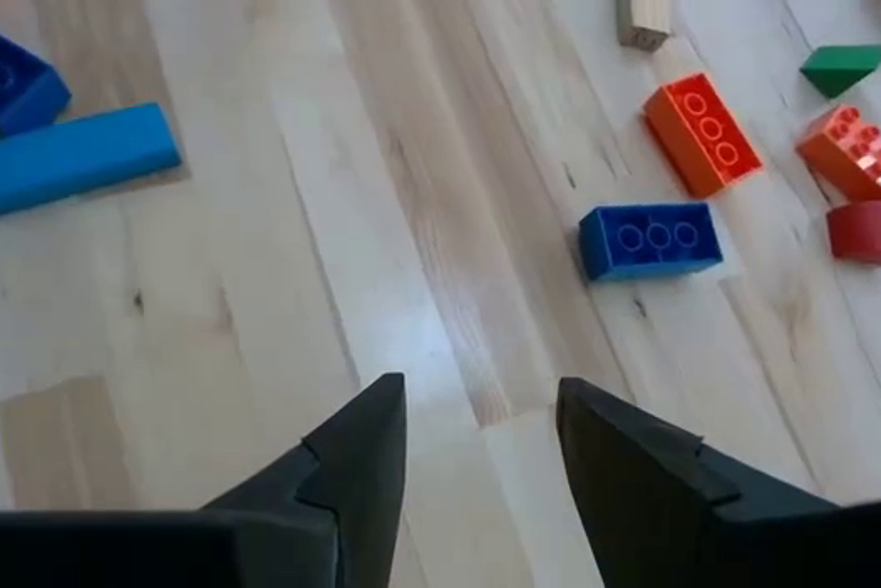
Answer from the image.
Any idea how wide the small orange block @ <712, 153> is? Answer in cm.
Edge to edge, the small orange block @ <712, 153> spans 4.0 centimeters.
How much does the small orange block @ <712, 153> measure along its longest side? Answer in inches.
Along its longest axis, the small orange block @ <712, 153> measures 2.5 inches.
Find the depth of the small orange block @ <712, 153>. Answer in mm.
The small orange block @ <712, 153> sits 288 millimeters from the camera.
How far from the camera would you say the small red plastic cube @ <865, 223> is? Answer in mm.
The small red plastic cube @ <865, 223> lies at roughly 305 millimeters from the camera.
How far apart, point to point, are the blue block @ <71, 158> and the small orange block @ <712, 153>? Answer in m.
As the crow flies, the blue block @ <71, 158> to the small orange block @ <712, 153> is 0.304 meters.
